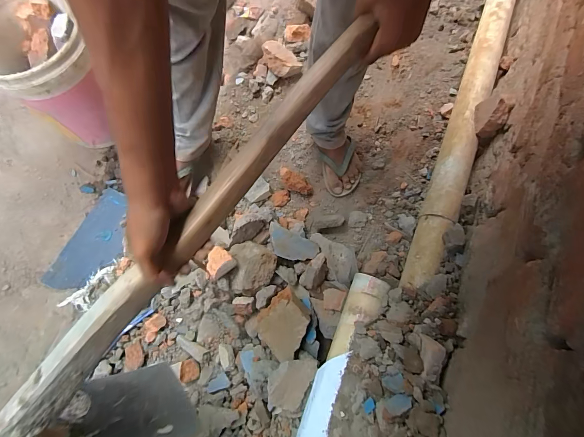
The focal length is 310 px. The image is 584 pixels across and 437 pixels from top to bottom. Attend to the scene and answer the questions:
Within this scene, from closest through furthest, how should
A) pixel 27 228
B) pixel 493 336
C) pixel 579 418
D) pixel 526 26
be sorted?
pixel 579 418 → pixel 493 336 → pixel 526 26 → pixel 27 228

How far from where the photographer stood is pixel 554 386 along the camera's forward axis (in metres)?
0.303

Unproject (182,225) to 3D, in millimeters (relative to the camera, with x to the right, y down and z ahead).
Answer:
(-135, 9, 387)

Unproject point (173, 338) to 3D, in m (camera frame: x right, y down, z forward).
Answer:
(-0.287, 0.290, 0.759)

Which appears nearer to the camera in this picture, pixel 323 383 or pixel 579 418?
pixel 579 418

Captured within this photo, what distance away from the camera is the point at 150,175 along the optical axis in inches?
13.15

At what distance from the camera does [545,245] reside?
0.404 metres

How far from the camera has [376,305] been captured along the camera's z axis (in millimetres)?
592

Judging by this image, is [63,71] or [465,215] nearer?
[465,215]

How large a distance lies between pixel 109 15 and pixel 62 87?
29.45 inches

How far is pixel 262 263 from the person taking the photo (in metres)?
0.704

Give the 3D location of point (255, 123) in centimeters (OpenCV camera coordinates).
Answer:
(-11.7, -30.3, 100.8)

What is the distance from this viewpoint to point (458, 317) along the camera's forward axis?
0.534 meters

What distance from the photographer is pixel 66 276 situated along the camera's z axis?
911 millimetres

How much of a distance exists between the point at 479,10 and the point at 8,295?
171.0cm

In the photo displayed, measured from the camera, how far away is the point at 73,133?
102.7cm

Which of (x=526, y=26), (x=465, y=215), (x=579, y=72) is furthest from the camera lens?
(x=526, y=26)

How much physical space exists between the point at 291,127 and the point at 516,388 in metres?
0.398

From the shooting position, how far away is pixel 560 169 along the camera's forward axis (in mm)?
435

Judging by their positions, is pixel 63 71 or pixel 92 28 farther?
pixel 63 71

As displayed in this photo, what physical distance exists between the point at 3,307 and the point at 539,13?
5.352ft

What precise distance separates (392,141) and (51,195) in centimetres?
111.4

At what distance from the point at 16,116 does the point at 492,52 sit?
1.569 metres
